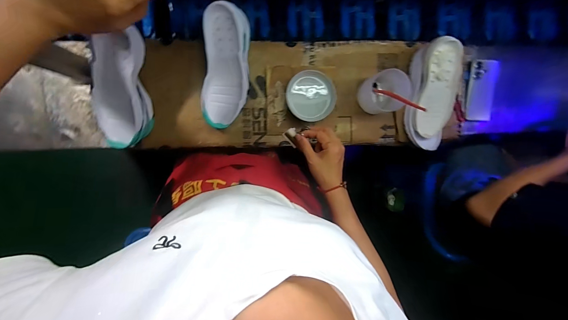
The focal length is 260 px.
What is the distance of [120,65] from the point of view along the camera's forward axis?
0.482 meters

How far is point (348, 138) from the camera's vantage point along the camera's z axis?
685 millimetres

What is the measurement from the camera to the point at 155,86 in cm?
60.9

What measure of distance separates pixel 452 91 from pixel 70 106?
0.902 meters

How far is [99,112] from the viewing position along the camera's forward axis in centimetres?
52.7

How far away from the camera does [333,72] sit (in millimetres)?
664

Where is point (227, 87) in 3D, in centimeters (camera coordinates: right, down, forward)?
(-12.0, -15.2, 54.9)

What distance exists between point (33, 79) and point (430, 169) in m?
1.220

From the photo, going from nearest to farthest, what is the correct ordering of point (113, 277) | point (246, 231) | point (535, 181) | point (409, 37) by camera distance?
point (113, 277)
point (246, 231)
point (535, 181)
point (409, 37)

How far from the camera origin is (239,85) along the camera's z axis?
0.543 meters

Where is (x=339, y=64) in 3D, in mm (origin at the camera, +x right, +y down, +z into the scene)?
(140, -239, 664)

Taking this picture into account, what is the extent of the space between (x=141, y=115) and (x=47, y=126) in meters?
0.269

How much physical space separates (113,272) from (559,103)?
1.141m

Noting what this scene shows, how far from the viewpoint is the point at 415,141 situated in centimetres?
68.0

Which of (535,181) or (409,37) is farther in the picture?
(409,37)

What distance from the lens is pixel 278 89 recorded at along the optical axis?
0.637m

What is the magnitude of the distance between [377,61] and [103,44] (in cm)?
60.8

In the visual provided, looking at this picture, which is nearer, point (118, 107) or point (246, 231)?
point (246, 231)

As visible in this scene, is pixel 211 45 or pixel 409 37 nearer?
pixel 211 45

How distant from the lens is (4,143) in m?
0.654

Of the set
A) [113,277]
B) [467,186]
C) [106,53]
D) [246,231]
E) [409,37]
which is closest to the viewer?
[113,277]

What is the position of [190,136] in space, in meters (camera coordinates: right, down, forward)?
(-0.226, -0.056, 0.628)

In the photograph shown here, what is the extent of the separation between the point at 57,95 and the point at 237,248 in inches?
24.84
